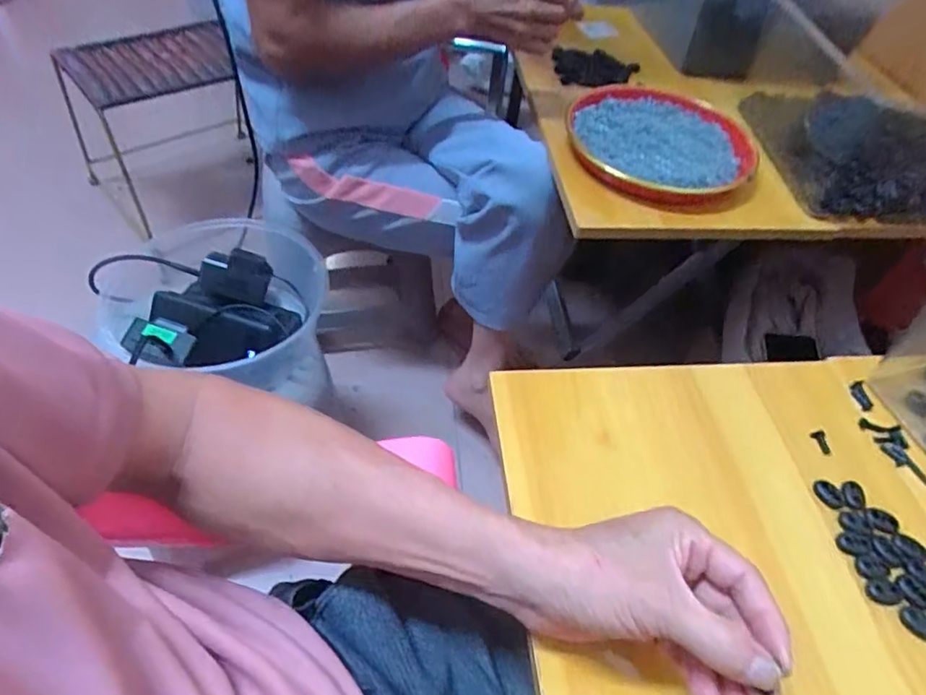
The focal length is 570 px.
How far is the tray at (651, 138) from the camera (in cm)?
68.7
